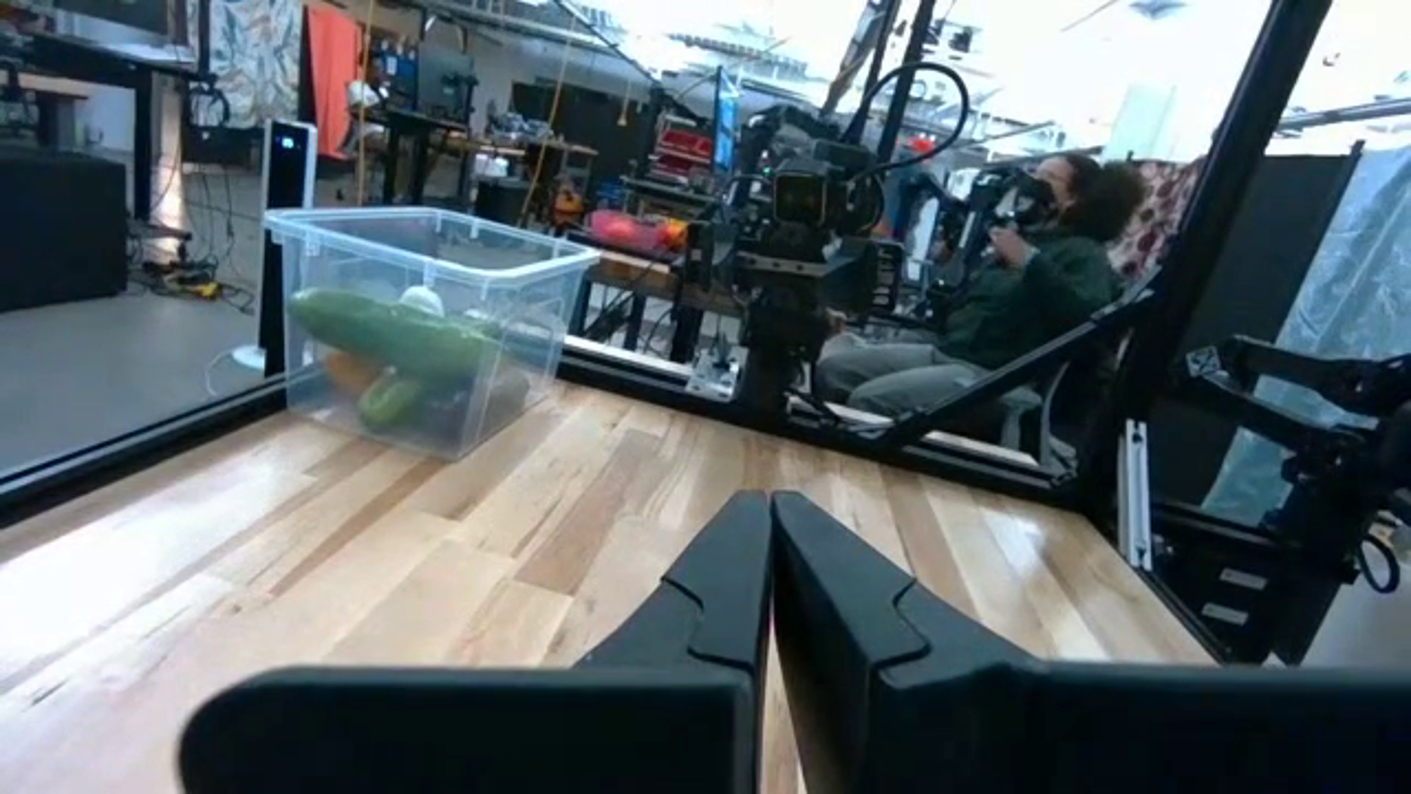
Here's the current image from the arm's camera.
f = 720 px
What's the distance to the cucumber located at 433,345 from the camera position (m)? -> The z-distance from the camera to the cucumber located at 433,345 is 0.513 meters.
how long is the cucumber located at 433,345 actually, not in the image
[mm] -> The true length of the cucumber located at 433,345, not its pixel size, is 152 millimeters.
